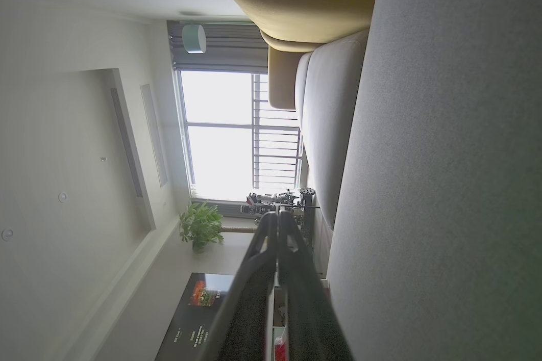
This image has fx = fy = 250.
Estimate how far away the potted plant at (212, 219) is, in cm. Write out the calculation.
Physical span ~ 55.4 cm
Edge pixels: (207, 205), (221, 242)
Apparent span = sqrt((221 - 207)**2 + (242 - 205)**2) = 40 px
Distance = focal length * physical span / apparent span = 250 * 55.4 / 40 = 346.2 cm
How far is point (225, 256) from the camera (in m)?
3.29
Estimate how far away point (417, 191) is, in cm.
21.1
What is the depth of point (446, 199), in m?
0.17
